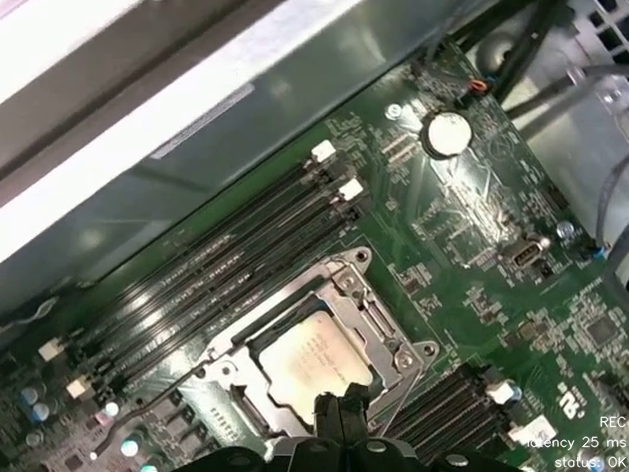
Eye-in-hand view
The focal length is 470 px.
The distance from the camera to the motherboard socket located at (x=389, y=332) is 220 mm.
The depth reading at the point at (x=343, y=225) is 218 mm.
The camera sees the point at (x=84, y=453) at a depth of 223 mm.
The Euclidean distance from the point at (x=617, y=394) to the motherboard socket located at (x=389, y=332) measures 115 mm.
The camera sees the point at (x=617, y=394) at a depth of 224 mm.
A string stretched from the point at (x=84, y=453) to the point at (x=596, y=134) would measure 303 mm.
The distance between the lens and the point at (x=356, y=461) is 111 mm.
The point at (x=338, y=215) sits 219 mm from the camera.
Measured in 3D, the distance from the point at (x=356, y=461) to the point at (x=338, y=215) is 125 mm.
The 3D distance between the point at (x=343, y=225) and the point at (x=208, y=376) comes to 96 mm.
